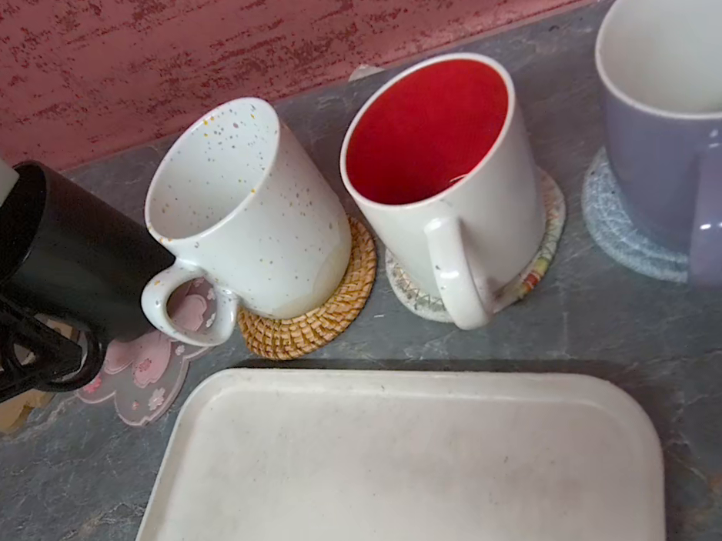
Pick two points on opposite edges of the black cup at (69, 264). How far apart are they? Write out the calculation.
Actual span ≈ 7.4 cm
Edge pixels: (42, 312), (105, 203)
Span in the image = √((105 - 42)² + (312 - 203)²) = 126 px
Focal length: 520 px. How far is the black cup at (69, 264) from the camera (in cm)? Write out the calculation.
Depth = focal length · actual span / span in the image = 520 · 7.4 / 126 = 30.5 cm
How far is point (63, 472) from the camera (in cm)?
37.9
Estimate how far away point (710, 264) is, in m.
0.18
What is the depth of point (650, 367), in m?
0.23
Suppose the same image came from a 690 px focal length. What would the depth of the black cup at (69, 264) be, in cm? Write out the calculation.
Depth = focal length · actual span / span in the image = 690 · 7.4 / 126 = 40.5 cm
